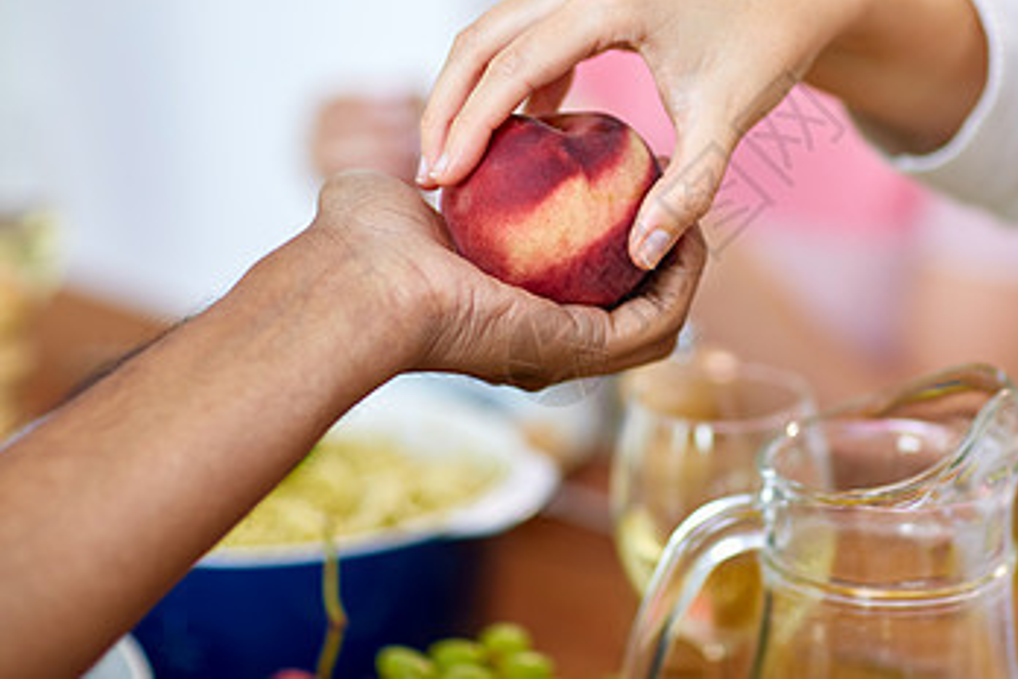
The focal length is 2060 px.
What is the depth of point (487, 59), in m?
0.67
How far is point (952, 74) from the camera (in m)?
0.83
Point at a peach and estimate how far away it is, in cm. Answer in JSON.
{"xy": [554, 206], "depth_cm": 66.1}
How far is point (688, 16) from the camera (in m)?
0.67
